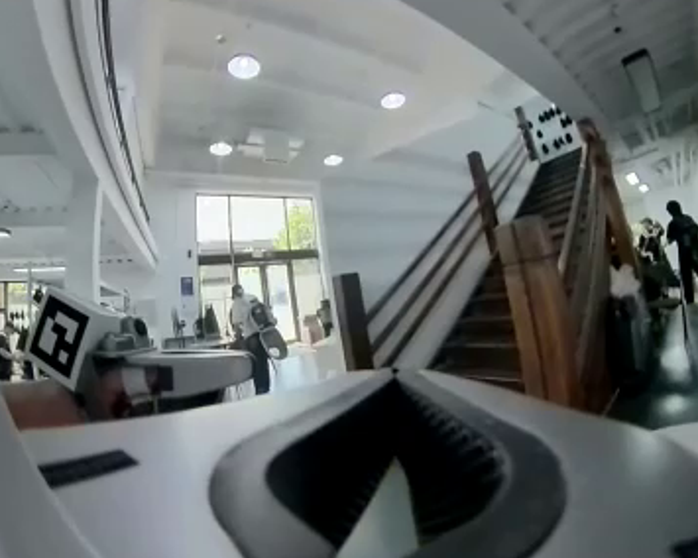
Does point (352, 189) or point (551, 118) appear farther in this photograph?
point (551, 118)

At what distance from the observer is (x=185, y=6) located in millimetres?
3425

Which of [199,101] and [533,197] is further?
[199,101]

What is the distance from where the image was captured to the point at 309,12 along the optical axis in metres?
3.868

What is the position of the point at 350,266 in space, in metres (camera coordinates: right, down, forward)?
(0.013, -0.095, 2.257)

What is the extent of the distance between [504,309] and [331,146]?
6.462m

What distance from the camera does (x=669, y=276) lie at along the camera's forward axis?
192.4 centimetres

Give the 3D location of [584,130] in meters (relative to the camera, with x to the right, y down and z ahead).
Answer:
(2.214, -1.352, 2.008)

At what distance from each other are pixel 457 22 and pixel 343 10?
4318 millimetres

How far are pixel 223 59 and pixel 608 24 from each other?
610.8 centimetres

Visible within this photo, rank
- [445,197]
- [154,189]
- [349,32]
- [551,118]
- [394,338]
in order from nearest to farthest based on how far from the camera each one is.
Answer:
[394,338], [445,197], [349,32], [551,118], [154,189]

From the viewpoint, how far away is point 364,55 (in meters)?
4.904

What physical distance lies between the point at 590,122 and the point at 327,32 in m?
4.754

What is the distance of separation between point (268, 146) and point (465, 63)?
4.980 m

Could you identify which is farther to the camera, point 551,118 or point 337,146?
point 337,146

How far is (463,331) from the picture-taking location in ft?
8.264

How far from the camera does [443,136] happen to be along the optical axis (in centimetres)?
314.8

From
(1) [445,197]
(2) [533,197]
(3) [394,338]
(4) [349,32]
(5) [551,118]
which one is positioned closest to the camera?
(3) [394,338]

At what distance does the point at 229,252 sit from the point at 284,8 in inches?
212.76

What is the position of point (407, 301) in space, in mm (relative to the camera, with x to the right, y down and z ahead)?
(487, 196, 2458)

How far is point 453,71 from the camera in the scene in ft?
17.283

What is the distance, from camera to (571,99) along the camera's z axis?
1819 millimetres

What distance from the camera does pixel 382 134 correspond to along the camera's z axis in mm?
6813
